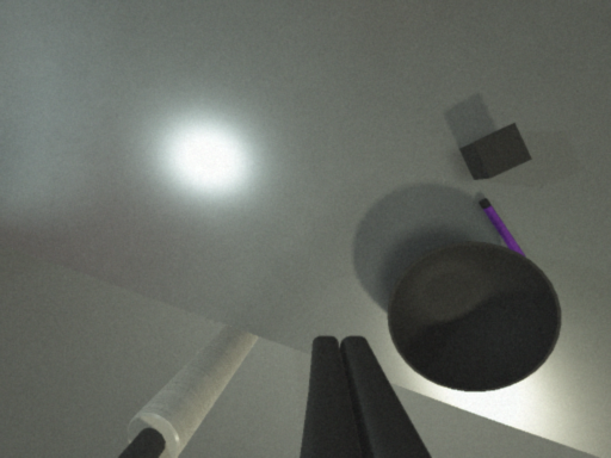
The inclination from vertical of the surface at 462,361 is 32 deg.
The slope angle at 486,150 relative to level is 1 deg.
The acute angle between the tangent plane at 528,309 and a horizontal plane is 60 deg.
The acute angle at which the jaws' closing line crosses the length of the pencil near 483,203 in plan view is 55 deg.
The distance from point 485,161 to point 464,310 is 17 cm.
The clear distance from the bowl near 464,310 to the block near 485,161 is 6 cm.
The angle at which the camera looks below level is 77 deg.
